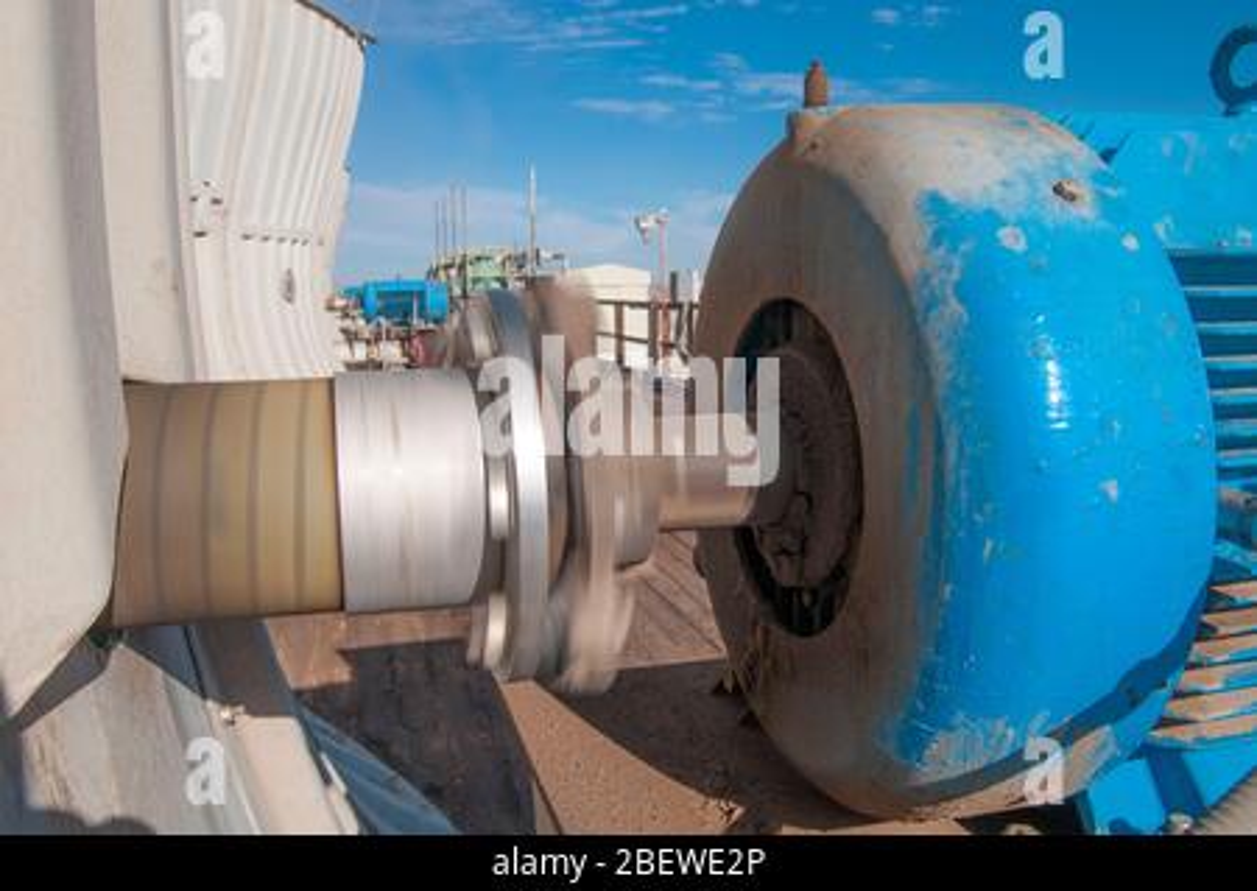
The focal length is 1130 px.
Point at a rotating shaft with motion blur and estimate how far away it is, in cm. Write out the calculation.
Position in the image: (356, 498)
Edges: (121, 509), (775, 487)
Size in pixels = sqrt((775 - 121)^2 + (509 - 487)^2) = 654 px
Actual size: about 44.3 cm
Depth = focal length * actual size / size in pixels = 1130 * 44.3 / 654 = 76.5 cm
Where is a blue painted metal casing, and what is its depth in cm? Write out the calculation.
Position in the image: (979, 453)
Edges: (956, 107), (1006, 805)
Size in pixels = sqrt((1006 - 956)^2 + (805 - 107)^2) = 700 px
Actual size: about 55.6 cm
Depth = focal length * actual size / size in pixels = 1130 * 55.6 / 700 = 89.8 cm
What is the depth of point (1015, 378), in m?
0.852
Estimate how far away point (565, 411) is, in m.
0.771
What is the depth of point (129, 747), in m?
0.889
